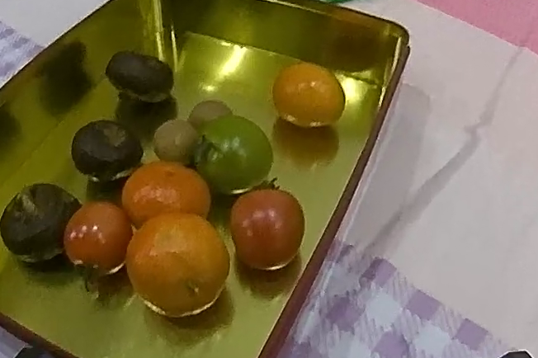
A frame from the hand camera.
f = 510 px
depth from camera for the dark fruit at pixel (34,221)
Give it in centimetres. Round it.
21 centimetres
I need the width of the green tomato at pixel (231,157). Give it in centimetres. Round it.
4 centimetres
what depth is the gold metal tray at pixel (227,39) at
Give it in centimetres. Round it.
33 centimetres
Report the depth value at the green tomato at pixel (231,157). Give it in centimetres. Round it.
23 centimetres
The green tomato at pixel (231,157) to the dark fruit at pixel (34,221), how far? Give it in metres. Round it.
0.09 metres
